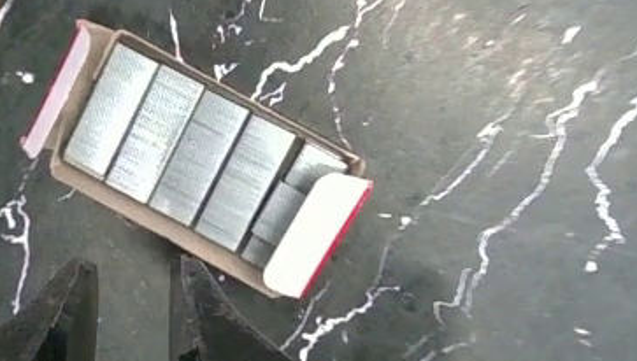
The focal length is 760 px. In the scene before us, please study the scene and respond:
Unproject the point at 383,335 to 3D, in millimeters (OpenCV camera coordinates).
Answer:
(16, 42, 212)

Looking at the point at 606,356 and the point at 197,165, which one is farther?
the point at 606,356

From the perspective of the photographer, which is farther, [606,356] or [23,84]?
[606,356]

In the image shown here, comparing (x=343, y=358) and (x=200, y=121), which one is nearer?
(x=200, y=121)

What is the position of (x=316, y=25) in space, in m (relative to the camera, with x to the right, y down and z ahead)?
(-0.001, -0.038, 0.193)

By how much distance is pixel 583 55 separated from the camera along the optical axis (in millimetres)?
197

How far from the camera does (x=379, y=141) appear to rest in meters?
0.200

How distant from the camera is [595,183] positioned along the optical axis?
0.205 metres

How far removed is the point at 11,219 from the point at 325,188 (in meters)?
0.089

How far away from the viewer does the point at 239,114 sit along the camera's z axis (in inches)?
7.50

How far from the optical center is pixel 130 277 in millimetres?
206

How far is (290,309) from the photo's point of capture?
0.210 meters

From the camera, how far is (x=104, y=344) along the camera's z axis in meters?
0.211

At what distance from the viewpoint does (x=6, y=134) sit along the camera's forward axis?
7.70 inches

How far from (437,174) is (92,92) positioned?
9.0 centimetres

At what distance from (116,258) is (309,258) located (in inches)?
2.15

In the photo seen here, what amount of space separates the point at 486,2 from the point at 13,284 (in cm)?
14.6

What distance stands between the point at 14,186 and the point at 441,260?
11.6cm

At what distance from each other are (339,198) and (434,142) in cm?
3.1

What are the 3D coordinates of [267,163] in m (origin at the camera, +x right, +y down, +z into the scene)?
(-0.013, -0.004, 0.193)

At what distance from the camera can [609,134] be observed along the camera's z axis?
20.2cm
